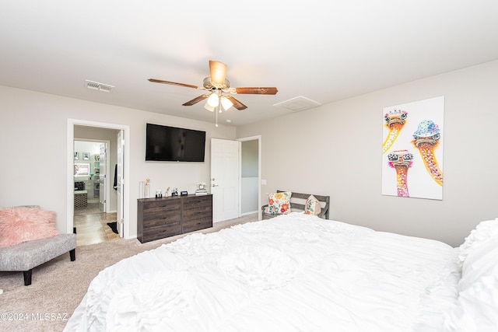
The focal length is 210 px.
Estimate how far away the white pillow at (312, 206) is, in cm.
352.4
